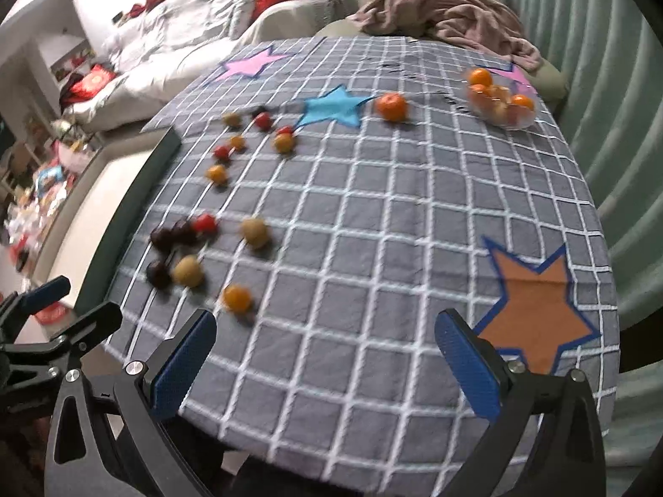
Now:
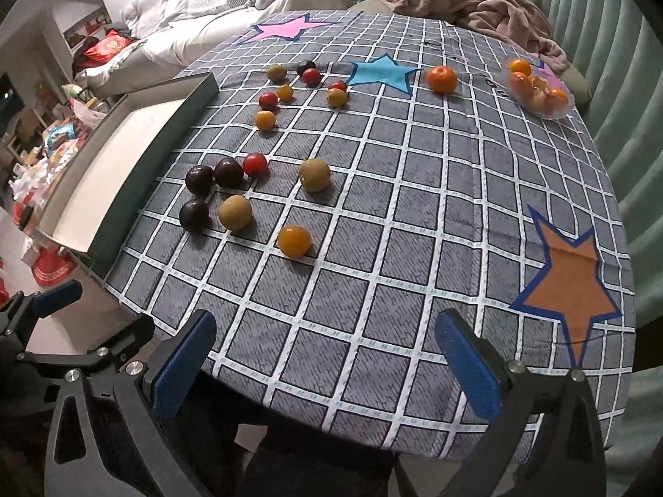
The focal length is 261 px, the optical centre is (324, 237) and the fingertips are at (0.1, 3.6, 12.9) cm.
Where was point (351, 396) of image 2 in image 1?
[291, 435]
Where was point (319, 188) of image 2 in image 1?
[260, 245]
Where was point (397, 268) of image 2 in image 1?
[332, 319]
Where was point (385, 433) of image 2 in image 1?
[322, 468]
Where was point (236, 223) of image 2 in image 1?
[190, 282]
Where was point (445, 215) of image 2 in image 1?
[383, 262]
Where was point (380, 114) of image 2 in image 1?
[326, 156]
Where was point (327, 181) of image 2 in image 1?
[266, 238]
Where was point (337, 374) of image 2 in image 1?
[277, 415]
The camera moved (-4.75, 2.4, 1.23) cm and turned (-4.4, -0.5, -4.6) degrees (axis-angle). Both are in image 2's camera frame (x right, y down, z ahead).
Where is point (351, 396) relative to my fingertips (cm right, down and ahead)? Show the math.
Same point in image 1: (291, 435)
Lens distortion: too large to triangulate
Depth by eye ≈ 13.4 cm
Right of the camera ≈ 1.6 cm
Down from the camera ≈ 9.5 cm
From the fingertips = (right, down, depth) - fingertips = (1.6, 9.5, 13.4) - (0.1, 3.6, 12.9) = (1.5, 5.9, 0.5) cm
Would the fingertips close on that exact spot? no
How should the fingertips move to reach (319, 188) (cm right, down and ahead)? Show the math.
Same point in image 1: (260, 245)
Lens distortion: small
Corrected for the turn = (260, 245) rotated by (4.4, 0.5, 4.6) degrees = (263, 220)
Shift in x = 263 - 319 = -56 px
Pixels from centre = 263 - 324 = -61 px
Depth = (focal length · move right - pixels from centre · move ahead) / shift = (261 · (-4.75) - (-61) · 1.23) / (-56) = (-1239.75 - (-75.03)) / (-56) = -1164.72 / (-56) = 20.8 cm
Right of the camera = (x - centre x) · depth / focal length = (319 - 324) · 20.8 / 261 = -0.4 cm
Down from the camera = (y - centre y) · depth / focal length = (188 - 237) · 20.8 / 261 = -3.9 cm
From the fingertips = (right, down, depth) - fingertips = (-0.4, -3.9, 20.8) - (0.1, 3.6, 12.9) = (-0.5, -7.5, 7.9) cm
Would the fingertips close on that exact spot? no
